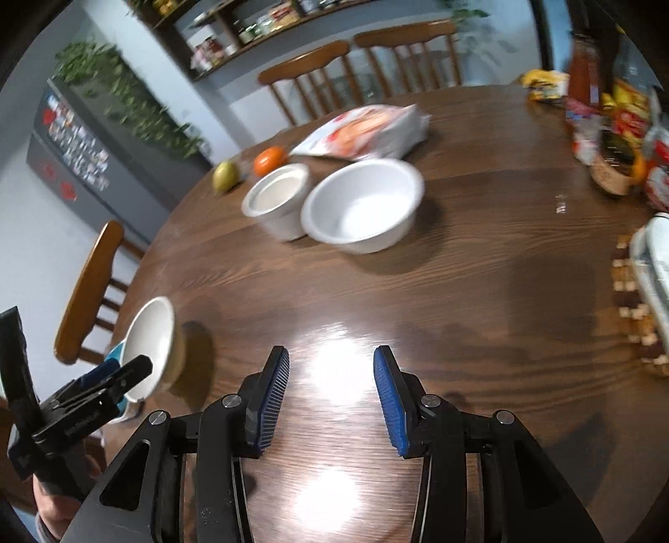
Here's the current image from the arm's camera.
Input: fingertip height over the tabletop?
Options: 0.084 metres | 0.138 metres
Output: 0.084 metres
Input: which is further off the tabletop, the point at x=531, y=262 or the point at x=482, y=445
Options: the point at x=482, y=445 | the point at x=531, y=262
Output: the point at x=482, y=445
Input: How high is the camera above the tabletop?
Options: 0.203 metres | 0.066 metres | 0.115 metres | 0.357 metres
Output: 0.203 metres
